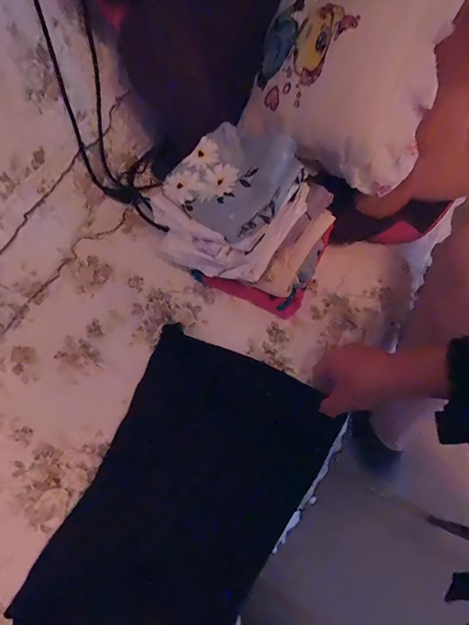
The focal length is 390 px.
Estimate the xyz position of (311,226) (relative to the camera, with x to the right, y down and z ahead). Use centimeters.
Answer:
(11.0, -12.3, 56.5)

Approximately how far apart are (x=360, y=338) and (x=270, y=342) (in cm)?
13.7

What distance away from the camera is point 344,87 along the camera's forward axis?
55.2 centimetres

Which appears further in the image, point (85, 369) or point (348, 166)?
point (85, 369)

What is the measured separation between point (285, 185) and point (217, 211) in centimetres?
9.8

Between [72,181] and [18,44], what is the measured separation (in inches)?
7.36

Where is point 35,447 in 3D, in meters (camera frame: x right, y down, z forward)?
(-0.286, 0.194, 0.566)

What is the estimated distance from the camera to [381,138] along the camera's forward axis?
0.54 metres

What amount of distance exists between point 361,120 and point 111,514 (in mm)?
644

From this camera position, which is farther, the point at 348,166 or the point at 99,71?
the point at 99,71

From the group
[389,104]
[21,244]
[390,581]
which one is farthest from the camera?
[390,581]

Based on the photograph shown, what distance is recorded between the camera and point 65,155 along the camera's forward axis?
623 millimetres

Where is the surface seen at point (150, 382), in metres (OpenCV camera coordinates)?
(-0.128, 0.106, 0.599)

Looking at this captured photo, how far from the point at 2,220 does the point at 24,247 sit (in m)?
0.05

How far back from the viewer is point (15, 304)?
629 mm

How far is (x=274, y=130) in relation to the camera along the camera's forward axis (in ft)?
2.12

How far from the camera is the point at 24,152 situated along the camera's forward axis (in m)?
0.58

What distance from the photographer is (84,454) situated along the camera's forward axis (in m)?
0.56

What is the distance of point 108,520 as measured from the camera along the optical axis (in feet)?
1.75

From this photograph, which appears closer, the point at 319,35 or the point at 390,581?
the point at 319,35

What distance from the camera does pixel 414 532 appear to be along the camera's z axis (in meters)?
0.73

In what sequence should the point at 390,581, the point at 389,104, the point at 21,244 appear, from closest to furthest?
the point at 389,104
the point at 21,244
the point at 390,581

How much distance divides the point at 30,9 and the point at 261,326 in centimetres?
53.6
